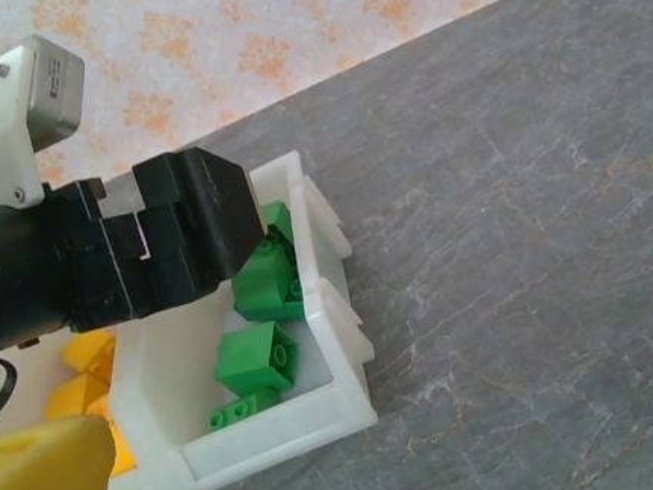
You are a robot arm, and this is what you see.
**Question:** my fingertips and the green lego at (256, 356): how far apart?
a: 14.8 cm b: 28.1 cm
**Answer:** b: 28.1 cm

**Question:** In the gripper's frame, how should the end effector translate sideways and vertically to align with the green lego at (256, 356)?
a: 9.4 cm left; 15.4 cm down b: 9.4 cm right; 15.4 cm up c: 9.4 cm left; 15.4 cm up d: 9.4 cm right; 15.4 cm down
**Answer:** a: 9.4 cm left; 15.4 cm down

